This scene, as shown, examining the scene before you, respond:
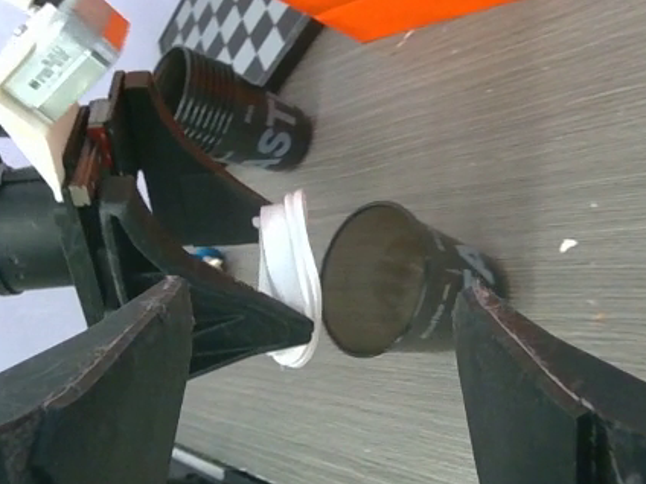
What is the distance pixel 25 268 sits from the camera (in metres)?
0.282

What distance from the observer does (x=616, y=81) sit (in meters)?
0.378

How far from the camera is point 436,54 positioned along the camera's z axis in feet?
1.645

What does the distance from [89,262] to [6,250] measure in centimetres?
3.9

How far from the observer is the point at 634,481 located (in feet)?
0.207

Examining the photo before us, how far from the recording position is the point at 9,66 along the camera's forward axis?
230mm

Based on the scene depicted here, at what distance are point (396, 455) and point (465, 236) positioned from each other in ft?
0.511

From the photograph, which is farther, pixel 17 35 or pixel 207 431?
pixel 207 431

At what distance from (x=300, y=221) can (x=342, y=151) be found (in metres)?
0.269

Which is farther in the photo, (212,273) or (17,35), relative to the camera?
(212,273)

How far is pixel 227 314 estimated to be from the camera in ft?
0.957

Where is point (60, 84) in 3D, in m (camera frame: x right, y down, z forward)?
(-0.095, -0.057, 0.237)

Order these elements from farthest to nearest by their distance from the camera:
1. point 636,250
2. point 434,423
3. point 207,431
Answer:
point 207,431
point 434,423
point 636,250

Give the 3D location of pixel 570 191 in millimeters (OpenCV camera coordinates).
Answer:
(147, -30, 386)

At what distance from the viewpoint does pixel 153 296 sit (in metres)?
0.137

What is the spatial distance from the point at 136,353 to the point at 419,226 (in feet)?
0.847

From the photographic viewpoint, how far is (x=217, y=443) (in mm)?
627

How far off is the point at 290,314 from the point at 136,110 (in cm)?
12.4

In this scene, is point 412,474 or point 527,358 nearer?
point 527,358

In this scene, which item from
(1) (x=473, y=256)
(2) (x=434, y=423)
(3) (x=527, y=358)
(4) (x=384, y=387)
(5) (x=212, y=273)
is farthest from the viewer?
(4) (x=384, y=387)

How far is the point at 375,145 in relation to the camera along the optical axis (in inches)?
21.07

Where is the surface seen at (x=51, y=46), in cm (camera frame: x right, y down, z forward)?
(-9.4, -6.8, 22.8)

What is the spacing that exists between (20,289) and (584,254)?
0.293 m
